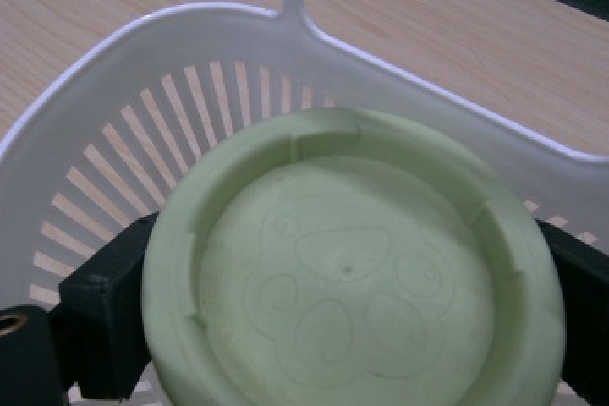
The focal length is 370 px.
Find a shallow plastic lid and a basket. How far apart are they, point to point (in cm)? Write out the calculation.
Shallow plastic lid: at (351, 285), depth ≈ 7.5 cm
Basket: at (207, 68), depth ≈ 11.9 cm
Difference in the image plane ≈ 7.3 cm
Depth difference = 11.9 - 7.5 = 4.4 cm
Total distance = √(difference in the image plane² + depth difference²) = √(7.3² + 4.4²) = 8.5 cm
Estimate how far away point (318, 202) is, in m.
0.083
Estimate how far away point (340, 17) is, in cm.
25.7
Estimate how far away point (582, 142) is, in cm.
21.7
